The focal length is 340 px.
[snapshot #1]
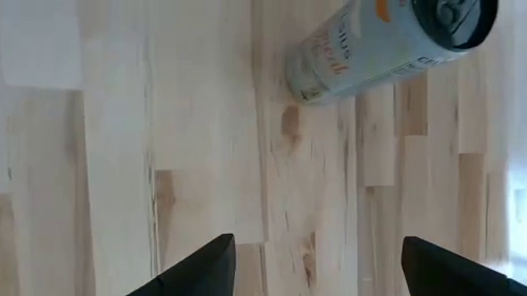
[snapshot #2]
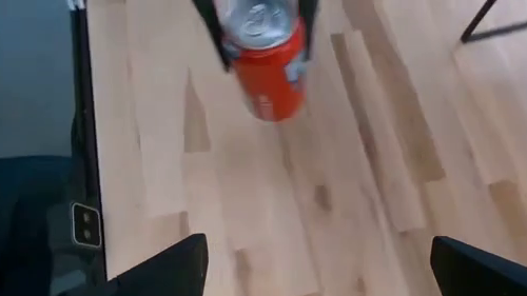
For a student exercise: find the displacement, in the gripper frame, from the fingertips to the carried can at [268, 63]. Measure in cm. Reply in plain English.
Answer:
About 3.1 cm left, 5.4 cm up and 17.7 cm forward.
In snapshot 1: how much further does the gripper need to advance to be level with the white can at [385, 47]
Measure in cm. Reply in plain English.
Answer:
About 10.3 cm along the axis.
